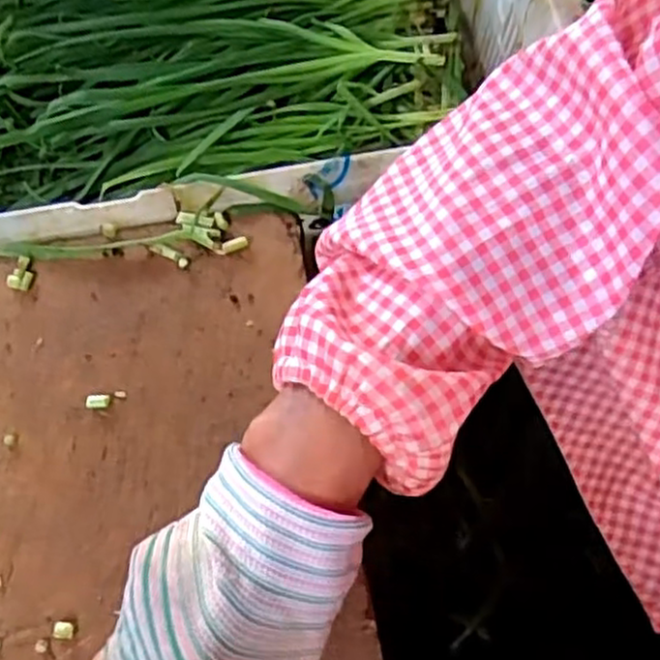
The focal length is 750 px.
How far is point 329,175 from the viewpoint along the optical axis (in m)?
0.472

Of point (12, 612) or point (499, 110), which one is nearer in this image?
point (499, 110)

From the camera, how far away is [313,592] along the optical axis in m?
0.287

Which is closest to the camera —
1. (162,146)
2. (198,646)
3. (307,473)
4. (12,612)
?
(198,646)

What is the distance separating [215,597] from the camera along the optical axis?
275mm

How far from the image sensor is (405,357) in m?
0.306

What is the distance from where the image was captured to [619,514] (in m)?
0.488

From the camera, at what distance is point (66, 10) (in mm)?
633

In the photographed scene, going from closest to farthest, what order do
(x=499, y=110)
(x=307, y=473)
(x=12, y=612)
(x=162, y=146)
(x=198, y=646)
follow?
1. (x=198, y=646)
2. (x=307, y=473)
3. (x=499, y=110)
4. (x=12, y=612)
5. (x=162, y=146)

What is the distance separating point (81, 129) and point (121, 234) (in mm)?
170

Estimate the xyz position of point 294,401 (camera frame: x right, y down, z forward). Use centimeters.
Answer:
(-1.5, 3.0, 31.5)

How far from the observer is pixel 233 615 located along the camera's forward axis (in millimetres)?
274

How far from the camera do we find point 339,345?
0.958ft

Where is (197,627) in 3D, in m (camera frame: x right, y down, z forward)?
(-0.048, 0.108, 0.271)

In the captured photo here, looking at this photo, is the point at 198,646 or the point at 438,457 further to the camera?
the point at 438,457

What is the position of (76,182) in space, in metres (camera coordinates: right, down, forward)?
(-0.204, -0.118, 0.594)

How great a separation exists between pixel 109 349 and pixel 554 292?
0.828 feet

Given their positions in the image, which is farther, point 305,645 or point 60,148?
point 60,148

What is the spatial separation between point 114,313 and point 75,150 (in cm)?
21.8

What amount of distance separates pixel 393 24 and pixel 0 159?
1.180 ft

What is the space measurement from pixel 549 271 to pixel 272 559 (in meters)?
0.162

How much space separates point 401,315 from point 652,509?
0.894ft

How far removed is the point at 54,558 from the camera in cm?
39.0
